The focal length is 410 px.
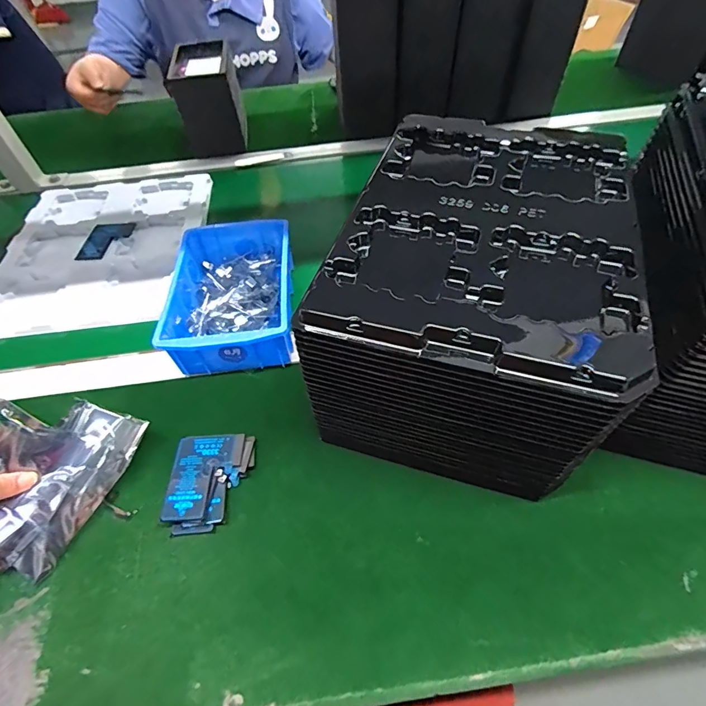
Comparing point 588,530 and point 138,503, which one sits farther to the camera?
point 138,503

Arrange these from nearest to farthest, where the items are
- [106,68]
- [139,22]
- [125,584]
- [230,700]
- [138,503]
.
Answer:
1. [230,700]
2. [125,584]
3. [138,503]
4. [106,68]
5. [139,22]

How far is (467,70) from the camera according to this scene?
722 millimetres

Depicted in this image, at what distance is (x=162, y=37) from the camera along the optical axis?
99.2 cm

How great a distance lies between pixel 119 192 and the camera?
26.76 inches

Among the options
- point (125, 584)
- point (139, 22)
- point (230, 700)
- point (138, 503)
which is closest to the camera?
point (230, 700)

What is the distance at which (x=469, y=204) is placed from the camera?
0.32 m

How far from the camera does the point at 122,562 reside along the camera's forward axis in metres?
0.34

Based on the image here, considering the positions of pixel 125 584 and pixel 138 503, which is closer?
pixel 125 584

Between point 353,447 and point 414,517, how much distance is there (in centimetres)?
8.1

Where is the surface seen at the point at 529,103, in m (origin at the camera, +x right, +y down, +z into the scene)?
(0.334, -0.472, 0.769)

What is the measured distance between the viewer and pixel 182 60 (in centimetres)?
72.9

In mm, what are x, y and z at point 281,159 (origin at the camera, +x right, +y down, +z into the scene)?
(-130, -354, 745)

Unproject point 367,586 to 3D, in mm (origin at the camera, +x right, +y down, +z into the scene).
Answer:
(11, 182, 318)

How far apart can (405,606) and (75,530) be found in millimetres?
282

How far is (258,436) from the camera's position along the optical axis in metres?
0.40

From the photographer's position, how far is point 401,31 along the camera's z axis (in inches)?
26.05

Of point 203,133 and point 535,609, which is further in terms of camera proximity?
point 203,133

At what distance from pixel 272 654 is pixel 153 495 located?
173 mm

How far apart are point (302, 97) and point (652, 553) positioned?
3.300 feet

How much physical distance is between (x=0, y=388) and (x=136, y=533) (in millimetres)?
278

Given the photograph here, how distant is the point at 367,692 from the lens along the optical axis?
0.915 feet

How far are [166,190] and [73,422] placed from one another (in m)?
0.46
